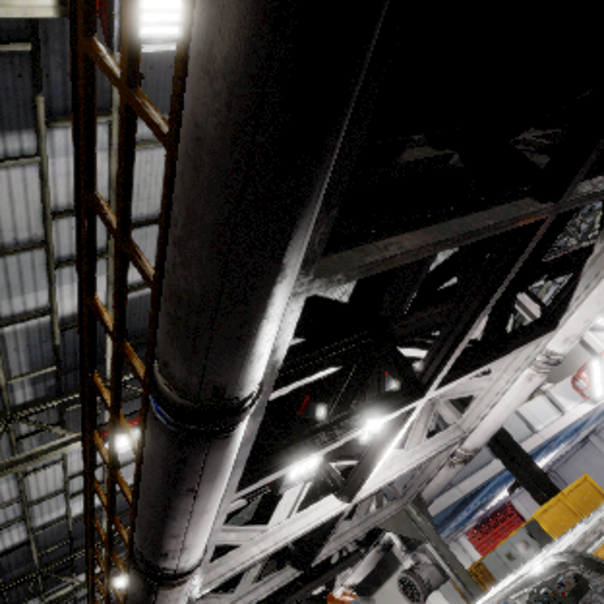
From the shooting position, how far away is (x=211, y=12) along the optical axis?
168 cm

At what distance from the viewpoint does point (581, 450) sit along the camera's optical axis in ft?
104

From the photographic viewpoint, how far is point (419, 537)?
864cm

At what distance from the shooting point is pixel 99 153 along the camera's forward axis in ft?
29.2

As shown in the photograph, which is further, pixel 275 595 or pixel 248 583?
pixel 275 595

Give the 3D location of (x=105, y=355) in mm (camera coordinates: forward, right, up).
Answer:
(11886, -3711, -1106)

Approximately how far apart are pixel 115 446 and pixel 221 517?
6.47 feet

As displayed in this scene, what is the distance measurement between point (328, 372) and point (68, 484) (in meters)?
11.4

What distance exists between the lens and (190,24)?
2806 millimetres

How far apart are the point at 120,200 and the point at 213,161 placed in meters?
2.17

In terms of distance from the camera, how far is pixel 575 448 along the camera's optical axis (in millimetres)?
31634

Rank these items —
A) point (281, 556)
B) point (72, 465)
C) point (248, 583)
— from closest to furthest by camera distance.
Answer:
point (248, 583) < point (281, 556) < point (72, 465)

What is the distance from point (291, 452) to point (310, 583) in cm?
640

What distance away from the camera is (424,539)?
28.4 ft

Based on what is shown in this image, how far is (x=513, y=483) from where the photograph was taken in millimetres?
24765

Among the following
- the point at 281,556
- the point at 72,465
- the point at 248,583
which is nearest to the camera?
the point at 248,583

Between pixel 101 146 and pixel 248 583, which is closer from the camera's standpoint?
pixel 248 583

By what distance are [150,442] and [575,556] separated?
103 inches

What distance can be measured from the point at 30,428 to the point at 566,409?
643 inches

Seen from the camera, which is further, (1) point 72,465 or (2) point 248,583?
(1) point 72,465

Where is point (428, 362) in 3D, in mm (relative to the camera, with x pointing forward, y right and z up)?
(5037, 1050, -535)

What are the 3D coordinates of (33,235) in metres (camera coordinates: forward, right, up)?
(9.15, -3.78, 0.85)

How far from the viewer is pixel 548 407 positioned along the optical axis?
20172 millimetres
